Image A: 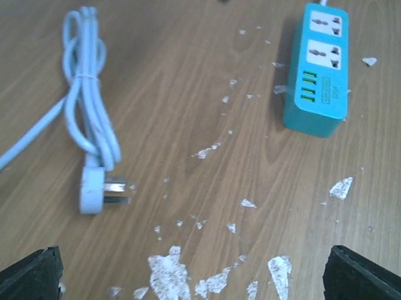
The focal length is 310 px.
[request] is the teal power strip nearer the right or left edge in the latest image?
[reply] right
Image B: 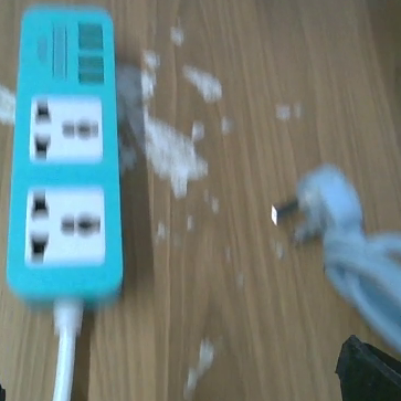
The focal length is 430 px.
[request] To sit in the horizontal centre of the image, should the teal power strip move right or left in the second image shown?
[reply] right
